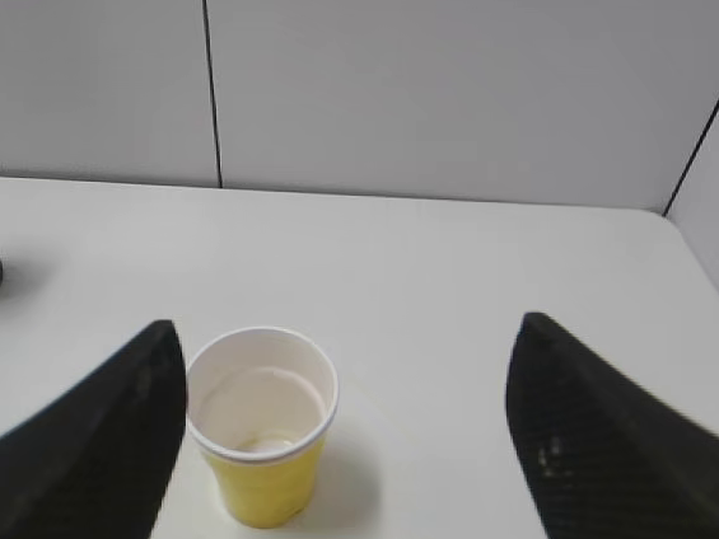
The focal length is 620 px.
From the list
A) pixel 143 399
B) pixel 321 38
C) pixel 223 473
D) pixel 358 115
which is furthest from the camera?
pixel 358 115

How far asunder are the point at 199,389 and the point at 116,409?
0.204 meters

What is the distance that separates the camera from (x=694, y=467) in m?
0.074

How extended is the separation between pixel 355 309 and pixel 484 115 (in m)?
0.185

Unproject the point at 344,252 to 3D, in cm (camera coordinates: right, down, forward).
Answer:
(-1.2, -1.3, 47.0)

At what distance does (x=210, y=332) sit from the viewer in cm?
40.5

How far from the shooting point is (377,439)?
353 mm

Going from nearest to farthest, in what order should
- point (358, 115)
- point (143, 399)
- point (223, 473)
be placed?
point (143, 399), point (223, 473), point (358, 115)

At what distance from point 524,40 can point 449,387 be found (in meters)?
0.249

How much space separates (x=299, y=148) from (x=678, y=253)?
30.9 cm

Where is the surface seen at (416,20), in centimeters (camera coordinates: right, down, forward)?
(4.0, -17.5, 43.2)

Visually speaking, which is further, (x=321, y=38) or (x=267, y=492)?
(x=321, y=38)

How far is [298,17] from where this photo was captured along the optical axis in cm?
43.3

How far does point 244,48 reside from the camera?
0.450m

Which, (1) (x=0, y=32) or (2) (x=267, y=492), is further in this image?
(1) (x=0, y=32)

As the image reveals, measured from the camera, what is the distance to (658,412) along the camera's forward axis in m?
0.088

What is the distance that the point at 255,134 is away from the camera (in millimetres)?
498

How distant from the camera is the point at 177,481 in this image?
1.082ft

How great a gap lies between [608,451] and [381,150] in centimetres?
43.6

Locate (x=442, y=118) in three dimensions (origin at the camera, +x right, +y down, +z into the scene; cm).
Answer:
(6.5, -11.8, 48.3)

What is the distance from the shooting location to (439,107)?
1.562 ft

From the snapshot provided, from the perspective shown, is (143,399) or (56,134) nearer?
(143,399)

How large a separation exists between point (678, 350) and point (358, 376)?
0.211m
